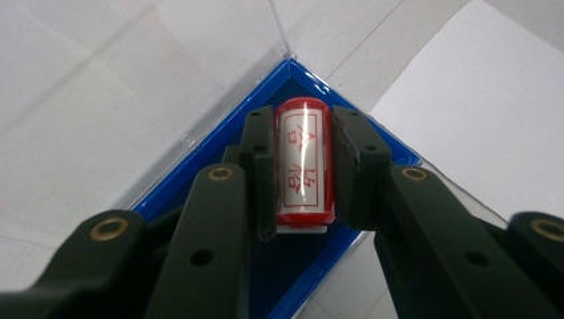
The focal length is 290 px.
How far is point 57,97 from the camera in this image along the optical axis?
161mm

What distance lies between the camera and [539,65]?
0.533ft

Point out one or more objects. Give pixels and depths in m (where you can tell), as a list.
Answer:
- paper [479, 106]: 0.156 m
- small red stamp [303, 162]: 0.103 m
- shallow blue tray [200, 166]

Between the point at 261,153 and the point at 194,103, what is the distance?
0.089 m

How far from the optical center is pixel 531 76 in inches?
6.34

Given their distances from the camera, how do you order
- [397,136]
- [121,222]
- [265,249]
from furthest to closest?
[397,136]
[265,249]
[121,222]

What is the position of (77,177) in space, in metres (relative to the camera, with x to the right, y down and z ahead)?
(-0.107, 0.009, 0.149)

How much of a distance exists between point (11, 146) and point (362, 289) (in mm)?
196

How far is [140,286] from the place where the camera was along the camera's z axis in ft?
0.202

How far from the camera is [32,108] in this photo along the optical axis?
0.523 ft

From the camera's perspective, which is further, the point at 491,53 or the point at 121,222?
the point at 491,53

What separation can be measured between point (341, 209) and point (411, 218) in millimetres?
34

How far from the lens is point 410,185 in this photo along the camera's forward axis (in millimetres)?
75

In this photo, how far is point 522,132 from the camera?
152 mm

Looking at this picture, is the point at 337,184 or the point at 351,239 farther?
the point at 351,239

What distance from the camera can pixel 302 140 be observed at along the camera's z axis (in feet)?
0.346

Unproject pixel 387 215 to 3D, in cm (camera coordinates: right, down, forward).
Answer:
(3.0, 1.6, 8.1)

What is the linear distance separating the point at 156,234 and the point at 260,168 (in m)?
0.033
